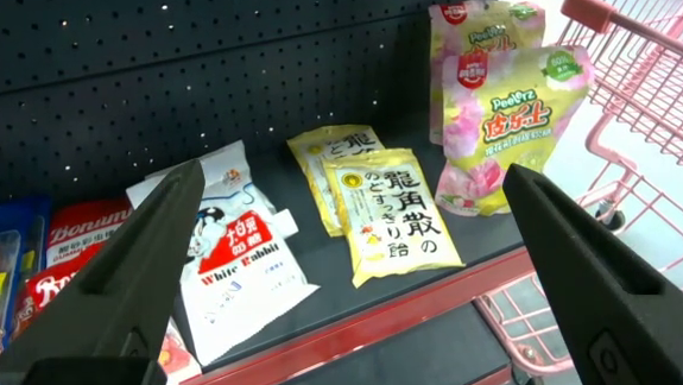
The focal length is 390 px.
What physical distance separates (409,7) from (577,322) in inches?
20.88

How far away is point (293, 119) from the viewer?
57.9 centimetres

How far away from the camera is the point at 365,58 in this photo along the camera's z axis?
1.846 feet

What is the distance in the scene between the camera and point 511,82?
0.435m

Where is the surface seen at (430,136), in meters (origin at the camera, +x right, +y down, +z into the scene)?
(0.136, -0.086, 0.606)

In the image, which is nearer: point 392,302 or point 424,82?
point 392,302

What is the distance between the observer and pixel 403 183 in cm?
52.6

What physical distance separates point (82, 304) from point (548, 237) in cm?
10.9

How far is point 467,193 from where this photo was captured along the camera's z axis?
0.498 metres

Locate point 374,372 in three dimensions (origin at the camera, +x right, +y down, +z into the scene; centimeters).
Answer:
(6.4, 35.4, 76.7)

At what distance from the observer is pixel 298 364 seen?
0.421 metres

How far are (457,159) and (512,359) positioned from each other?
21.21 inches

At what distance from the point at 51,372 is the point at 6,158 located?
522mm

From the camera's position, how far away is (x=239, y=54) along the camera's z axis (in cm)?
48.1

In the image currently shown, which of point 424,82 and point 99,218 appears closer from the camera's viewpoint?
point 99,218

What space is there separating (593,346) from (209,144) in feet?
1.739

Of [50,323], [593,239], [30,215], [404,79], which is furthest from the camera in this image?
[404,79]

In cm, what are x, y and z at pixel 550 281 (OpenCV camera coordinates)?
(5.5, 2.3, 10.4)

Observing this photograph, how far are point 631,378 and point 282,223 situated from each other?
411 millimetres

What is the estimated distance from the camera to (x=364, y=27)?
0.530 meters

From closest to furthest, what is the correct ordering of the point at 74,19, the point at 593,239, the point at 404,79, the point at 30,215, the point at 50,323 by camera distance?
1. the point at 50,323
2. the point at 593,239
3. the point at 74,19
4. the point at 30,215
5. the point at 404,79

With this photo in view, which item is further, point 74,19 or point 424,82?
point 424,82

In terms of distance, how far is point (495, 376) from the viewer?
79.1 centimetres
